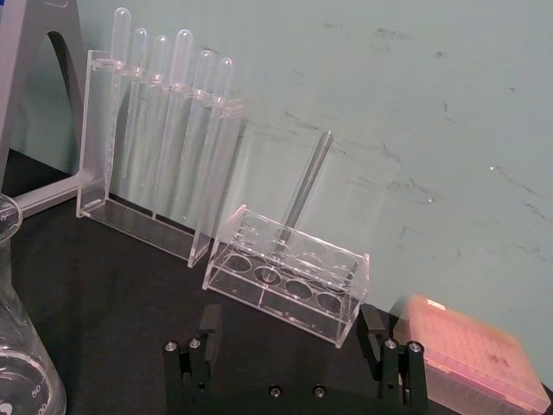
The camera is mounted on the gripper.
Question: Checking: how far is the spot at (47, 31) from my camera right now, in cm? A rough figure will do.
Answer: 31 centimetres

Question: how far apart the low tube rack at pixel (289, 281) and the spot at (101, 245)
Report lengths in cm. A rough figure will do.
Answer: 21 centimetres

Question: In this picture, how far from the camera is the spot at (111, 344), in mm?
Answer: 271 millimetres

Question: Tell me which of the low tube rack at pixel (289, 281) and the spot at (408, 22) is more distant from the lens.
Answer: the low tube rack at pixel (289, 281)

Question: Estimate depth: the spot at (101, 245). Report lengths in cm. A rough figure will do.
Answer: 37 centimetres

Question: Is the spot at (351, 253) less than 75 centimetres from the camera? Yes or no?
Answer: yes

